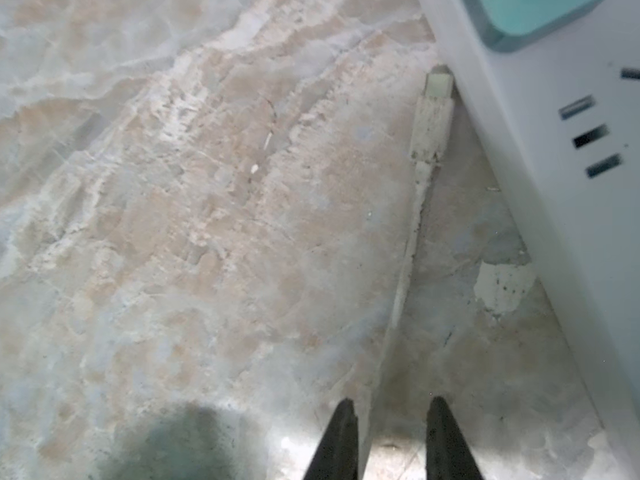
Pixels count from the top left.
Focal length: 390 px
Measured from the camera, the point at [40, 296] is 0.137 metres away.
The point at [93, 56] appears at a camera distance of 0.130 metres.
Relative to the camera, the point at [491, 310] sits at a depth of 0.108 metres.
